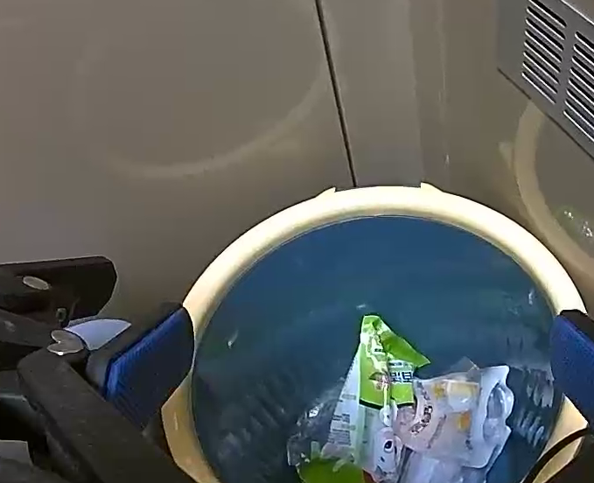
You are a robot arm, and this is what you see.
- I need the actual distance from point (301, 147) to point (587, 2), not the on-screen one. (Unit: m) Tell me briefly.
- The distance of point (301, 147) from point (587, 2) is about 0.282 meters.
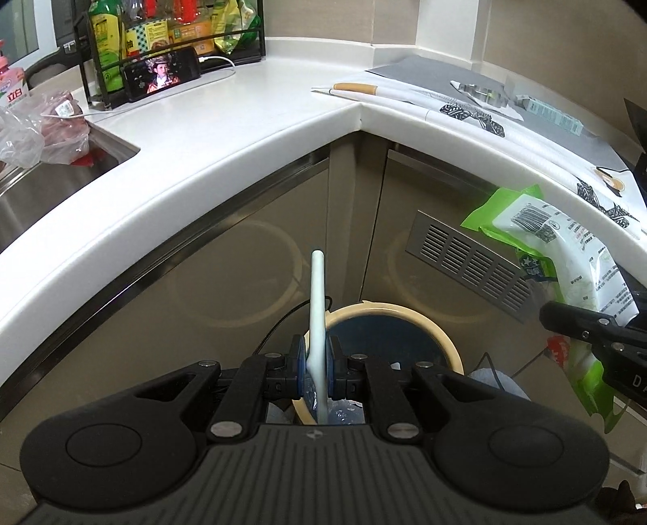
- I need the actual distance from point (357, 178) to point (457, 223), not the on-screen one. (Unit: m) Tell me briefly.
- The distance of point (357, 178) from point (457, 223) is about 0.167 meters.
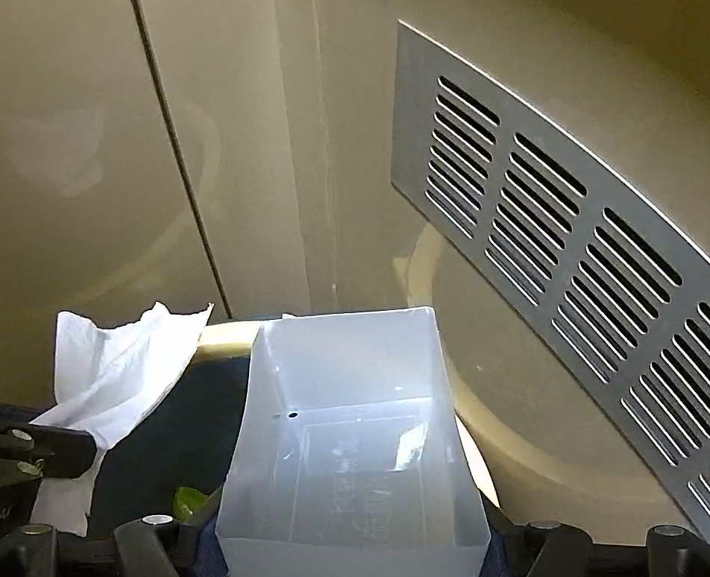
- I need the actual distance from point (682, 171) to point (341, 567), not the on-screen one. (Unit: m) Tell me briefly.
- The distance of point (682, 171) from point (341, 567) is about 0.120 meters.
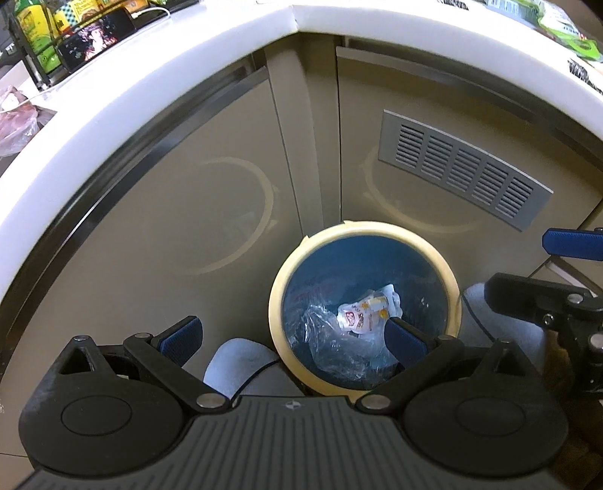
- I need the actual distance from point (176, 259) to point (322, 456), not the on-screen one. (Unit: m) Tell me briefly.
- The distance of point (176, 259) from point (322, 456) is about 0.279 meters.
